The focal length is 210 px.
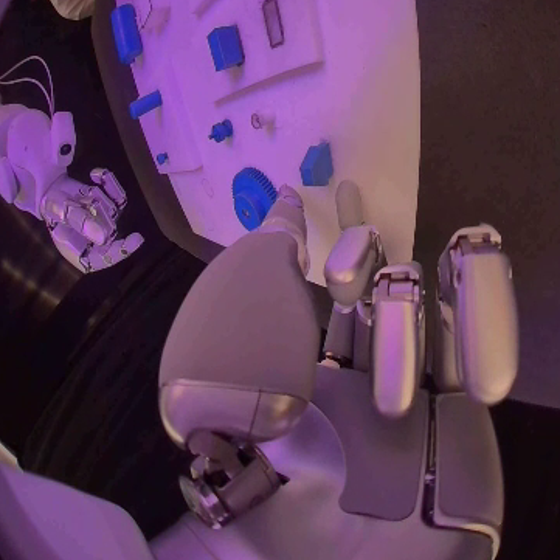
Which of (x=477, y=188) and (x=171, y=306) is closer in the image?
(x=477, y=188)

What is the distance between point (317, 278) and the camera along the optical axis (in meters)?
0.23

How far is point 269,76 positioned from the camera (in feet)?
0.38

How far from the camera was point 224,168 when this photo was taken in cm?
22.6

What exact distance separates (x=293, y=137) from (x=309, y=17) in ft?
0.24

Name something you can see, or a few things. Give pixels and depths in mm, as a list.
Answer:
- gear [256, 196]: 198 mm

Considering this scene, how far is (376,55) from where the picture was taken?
77 millimetres

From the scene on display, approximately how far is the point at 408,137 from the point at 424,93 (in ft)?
0.08

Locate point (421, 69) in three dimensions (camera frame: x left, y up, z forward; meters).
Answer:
(-0.069, 0.085, 0.069)

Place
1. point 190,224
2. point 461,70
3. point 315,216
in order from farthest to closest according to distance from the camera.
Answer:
point 190,224 → point 315,216 → point 461,70

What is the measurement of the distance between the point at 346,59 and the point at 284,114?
2.37 inches

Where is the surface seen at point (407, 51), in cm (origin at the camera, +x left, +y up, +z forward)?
(-6.1, 9.1, 6.7)

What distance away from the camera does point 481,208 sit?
9.0cm

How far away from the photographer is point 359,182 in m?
0.14

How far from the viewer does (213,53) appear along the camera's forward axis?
0.11 metres

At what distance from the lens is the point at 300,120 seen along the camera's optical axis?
5.27 inches

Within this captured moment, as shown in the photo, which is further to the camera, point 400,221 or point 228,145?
point 228,145

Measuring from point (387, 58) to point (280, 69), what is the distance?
0.07m
